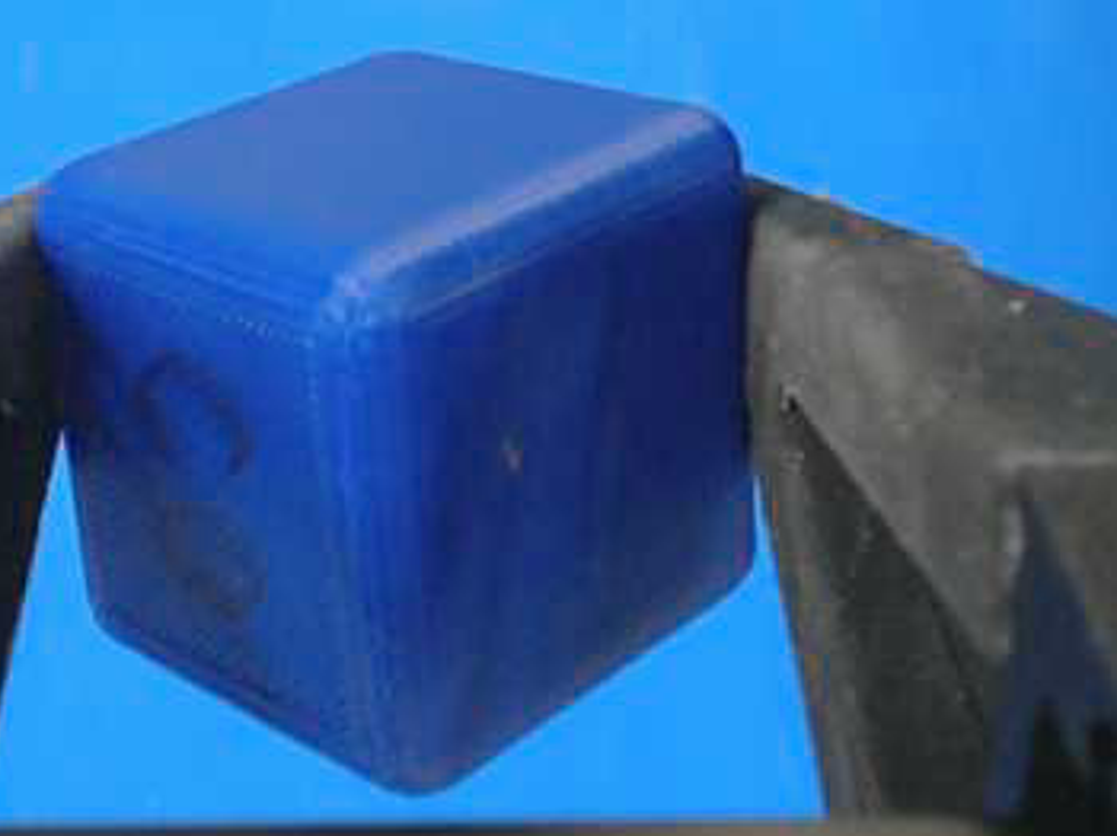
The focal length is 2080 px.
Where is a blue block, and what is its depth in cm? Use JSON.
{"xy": [410, 425], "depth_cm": 11.8}
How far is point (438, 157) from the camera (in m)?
0.13
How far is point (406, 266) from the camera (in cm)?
11.7
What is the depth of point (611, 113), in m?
0.14
